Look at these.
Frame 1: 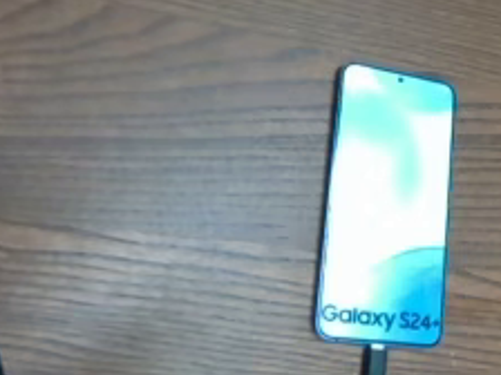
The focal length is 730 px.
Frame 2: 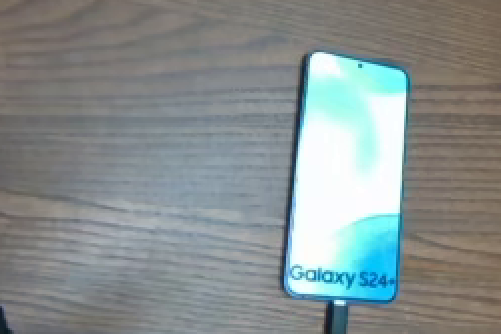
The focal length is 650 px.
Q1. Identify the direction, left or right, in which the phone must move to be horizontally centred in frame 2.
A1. left

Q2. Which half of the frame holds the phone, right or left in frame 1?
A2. right

